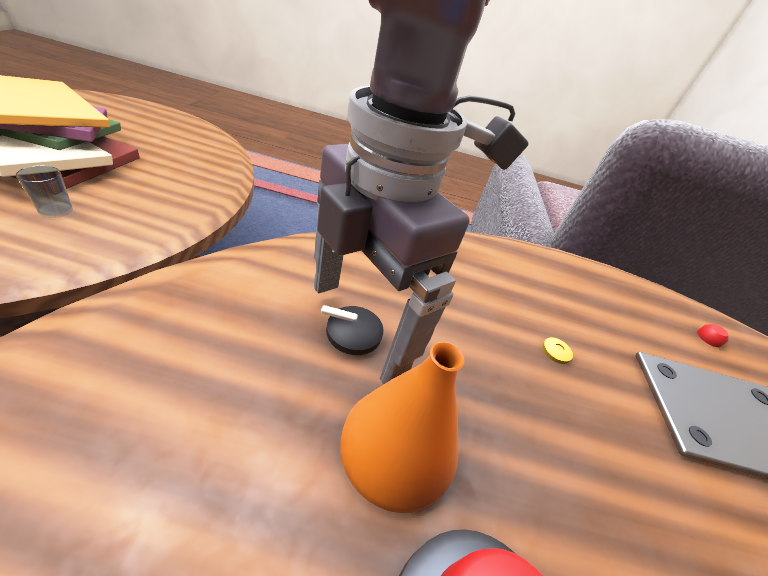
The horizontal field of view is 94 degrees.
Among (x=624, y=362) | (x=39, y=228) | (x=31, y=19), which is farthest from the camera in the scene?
(x=31, y=19)

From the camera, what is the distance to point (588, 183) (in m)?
0.89

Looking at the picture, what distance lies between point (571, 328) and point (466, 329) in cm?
14.0

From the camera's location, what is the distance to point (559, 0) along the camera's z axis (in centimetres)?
228.3

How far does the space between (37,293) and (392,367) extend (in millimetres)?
739

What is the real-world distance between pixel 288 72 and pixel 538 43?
1846mm

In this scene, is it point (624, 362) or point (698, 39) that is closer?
point (624, 362)

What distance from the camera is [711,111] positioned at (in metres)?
2.21

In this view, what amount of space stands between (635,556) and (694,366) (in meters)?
0.27

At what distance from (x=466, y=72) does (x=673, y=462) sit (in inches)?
114.12

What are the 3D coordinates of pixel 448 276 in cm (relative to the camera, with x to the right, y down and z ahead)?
(4.2, -0.7, 23.4)

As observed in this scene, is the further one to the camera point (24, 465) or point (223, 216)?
point (223, 216)

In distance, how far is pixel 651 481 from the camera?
1.006 ft

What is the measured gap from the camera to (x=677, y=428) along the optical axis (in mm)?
344

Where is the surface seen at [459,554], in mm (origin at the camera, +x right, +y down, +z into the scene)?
(47, 167, 224)

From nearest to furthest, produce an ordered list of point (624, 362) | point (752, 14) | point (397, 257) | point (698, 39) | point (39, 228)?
point (397, 257) < point (624, 362) < point (39, 228) < point (752, 14) < point (698, 39)

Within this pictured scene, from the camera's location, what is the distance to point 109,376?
0.28 meters

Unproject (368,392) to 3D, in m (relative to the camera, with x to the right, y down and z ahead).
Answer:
(-0.014, 0.091, 0.313)

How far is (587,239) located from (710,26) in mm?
2545

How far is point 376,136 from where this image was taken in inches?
7.47

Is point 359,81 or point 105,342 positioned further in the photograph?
point 359,81

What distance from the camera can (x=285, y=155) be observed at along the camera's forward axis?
230.9 cm

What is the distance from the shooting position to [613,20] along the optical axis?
2.30 meters
